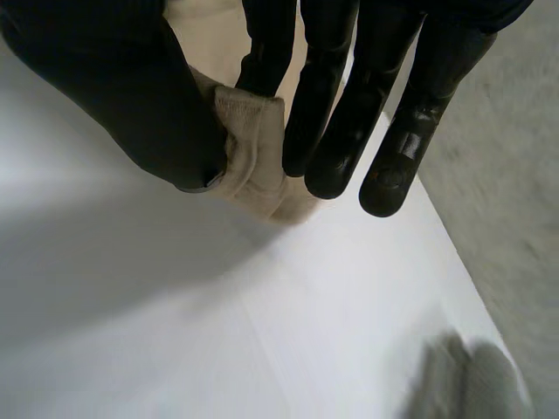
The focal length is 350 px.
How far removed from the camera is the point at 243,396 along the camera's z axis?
0.20m

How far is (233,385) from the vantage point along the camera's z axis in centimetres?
19.7

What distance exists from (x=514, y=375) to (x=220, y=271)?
0.35 meters

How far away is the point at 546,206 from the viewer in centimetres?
55.9

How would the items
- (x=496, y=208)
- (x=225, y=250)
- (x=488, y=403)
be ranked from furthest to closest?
(x=496, y=208) > (x=488, y=403) > (x=225, y=250)

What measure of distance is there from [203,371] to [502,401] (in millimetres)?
291

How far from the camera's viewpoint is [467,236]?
635 millimetres

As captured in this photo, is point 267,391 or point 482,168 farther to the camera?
point 482,168

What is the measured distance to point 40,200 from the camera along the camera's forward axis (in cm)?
16.7

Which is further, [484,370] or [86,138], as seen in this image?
[484,370]

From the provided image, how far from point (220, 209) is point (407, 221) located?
13.81 inches

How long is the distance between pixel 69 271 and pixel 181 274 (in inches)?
2.33

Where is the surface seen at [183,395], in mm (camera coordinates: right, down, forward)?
(-48, 97, 175)

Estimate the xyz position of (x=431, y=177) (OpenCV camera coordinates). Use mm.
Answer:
(296, -56, 657)

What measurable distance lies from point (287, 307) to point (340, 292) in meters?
0.07

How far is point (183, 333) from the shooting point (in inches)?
7.44

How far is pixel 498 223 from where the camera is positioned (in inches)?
23.73

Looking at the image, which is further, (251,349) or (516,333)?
(516,333)

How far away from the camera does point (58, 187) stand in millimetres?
174

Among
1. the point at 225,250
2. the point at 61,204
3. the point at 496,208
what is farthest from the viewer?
the point at 496,208

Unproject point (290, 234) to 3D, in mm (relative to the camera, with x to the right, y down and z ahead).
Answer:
(12, 23, 291)

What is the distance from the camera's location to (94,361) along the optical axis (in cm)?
15.5

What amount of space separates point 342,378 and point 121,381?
6.71 inches
